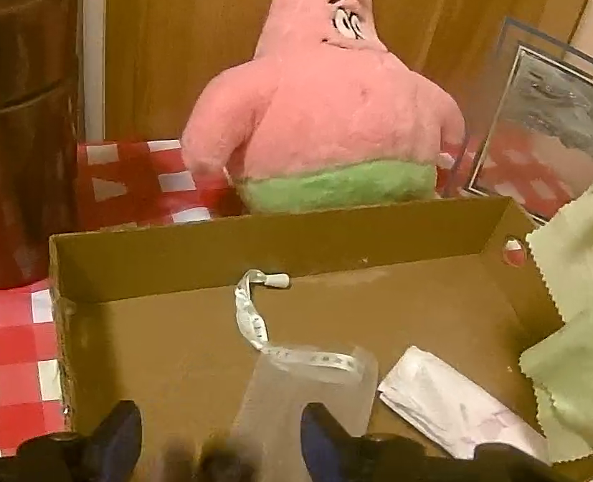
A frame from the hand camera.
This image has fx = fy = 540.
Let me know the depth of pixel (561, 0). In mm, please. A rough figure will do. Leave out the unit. 495
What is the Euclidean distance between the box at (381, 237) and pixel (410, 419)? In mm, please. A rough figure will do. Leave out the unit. 133
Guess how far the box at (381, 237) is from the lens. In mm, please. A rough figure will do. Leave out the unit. 375
